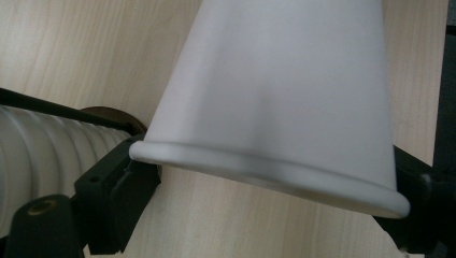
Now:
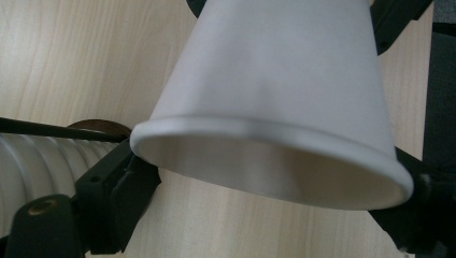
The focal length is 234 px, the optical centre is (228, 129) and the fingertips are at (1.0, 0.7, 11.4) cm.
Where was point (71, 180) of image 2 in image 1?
[77, 162]
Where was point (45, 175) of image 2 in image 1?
[51, 154]
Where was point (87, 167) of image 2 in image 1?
[93, 152]
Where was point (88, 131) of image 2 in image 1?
[94, 115]
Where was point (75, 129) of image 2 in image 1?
[82, 112]
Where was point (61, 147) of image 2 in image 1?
[68, 128]
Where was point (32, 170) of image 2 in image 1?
[38, 147]
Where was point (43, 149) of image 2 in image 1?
[49, 128]
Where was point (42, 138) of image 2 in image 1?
[48, 116]
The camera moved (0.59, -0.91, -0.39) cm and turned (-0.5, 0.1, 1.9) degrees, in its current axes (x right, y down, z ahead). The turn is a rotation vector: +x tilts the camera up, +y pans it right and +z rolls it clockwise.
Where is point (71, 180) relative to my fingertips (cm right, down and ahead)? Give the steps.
In image 1: (77, 162)
Lens distortion: small
Corrected for the turn = (77, 162) rotated by (0.5, -0.1, -1.9) degrees = (78, 165)
Disparity in y = 165 - 180 = -15 px
Pixels from centre = 165 - 129 = 36 px
Depth = (focal length · move down - pixels from centre · move ahead) / disparity = (234 · (-0.91) - 36 · (-0.39)) / (-15) = (-212.94 - (-14.04)) / (-15) = -198.9 / (-15) = 13.3 cm
Right of the camera = (x - centre x) · depth / focal length = (71 - 228) · 13.3 / 234 = -8.9 cm
Down from the camera = (y - centre y) · depth / focal length = (180 - 129) · 13.3 / 234 = 2.9 cm
Offset = (right, down, depth) - fingertips = (-8.9, 2.9, 13.3) - (1.0, 0.7, 11.4) = (-9.9, 2.2, 1.9) cm
Would closing now pinch that exact spot? no
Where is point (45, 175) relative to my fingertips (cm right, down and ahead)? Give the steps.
In image 1: (51, 154)
Lens distortion: small
Corrected for the turn = (51, 154) rotated by (0.5, -0.1, -1.9) degrees = (51, 158)
Disparity in y = 158 - 175 = -17 px
Pixels from centre = 158 - 129 = 29 px
Depth = (focal length · move down - pixels from centre · move ahead) / disparity = (234 · (-0.91) - 29 · (-0.39)) / (-17) = (-212.94 - (-11.31)) / (-17) = -201.63 / (-17) = 11.9 cm
Right of the camera = (x - centre x) · depth / focal length = (45 - 228) · 11.9 / 234 = -9.3 cm
Down from the camera = (y - centre y) · depth / focal length = (175 - 129) · 11.9 / 234 = 2.3 cm
Offset = (right, down, depth) - fingertips = (-9.3, 2.3, 11.9) - (1.0, 0.7, 11.4) = (-10.3, 1.6, 0.5) cm
Would closing now pinch that exact spot? no
